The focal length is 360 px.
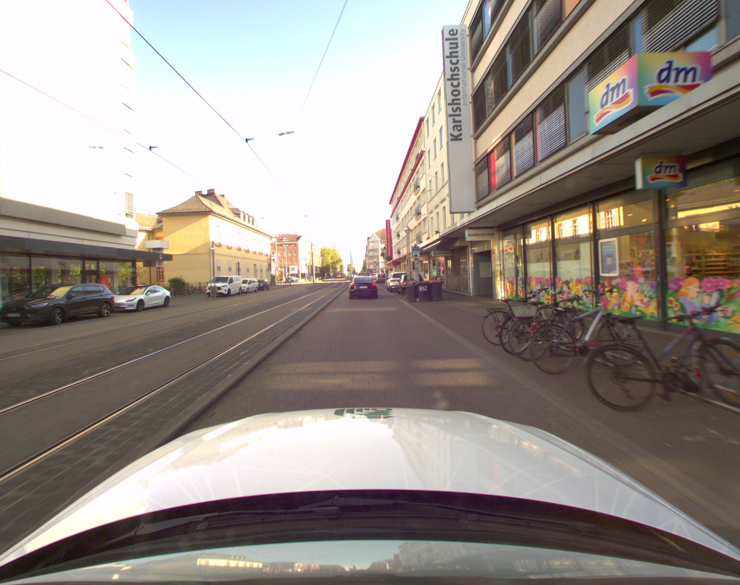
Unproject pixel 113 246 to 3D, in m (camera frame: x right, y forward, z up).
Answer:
(-17.63, 23.71, 3.11)

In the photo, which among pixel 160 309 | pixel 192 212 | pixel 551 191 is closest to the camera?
pixel 551 191

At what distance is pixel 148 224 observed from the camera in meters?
50.2

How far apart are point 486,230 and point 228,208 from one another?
147ft

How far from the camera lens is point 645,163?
650 cm

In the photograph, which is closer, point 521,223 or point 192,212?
point 521,223

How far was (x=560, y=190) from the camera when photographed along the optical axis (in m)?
9.46

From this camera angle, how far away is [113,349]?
7.60m

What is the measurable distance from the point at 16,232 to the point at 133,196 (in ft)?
32.7

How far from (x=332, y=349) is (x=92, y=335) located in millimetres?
7507

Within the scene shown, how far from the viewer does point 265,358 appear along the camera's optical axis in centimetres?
657

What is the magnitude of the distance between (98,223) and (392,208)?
2222 inches

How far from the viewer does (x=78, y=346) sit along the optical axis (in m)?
8.13

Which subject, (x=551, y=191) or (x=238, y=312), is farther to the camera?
(x=238, y=312)

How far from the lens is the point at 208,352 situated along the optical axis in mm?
7042

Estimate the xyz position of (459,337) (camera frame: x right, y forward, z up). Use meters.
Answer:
(2.06, 8.40, -1.02)

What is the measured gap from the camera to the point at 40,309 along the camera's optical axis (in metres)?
13.7

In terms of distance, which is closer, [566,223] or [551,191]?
[551,191]

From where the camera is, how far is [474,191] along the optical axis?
758 inches

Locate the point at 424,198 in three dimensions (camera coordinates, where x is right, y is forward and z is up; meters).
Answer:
(5.48, 36.05, 9.43)

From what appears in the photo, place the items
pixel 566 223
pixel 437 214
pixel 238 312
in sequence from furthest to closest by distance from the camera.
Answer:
pixel 437 214 > pixel 238 312 > pixel 566 223

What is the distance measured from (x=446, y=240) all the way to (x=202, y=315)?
1538cm

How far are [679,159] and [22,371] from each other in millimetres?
12107
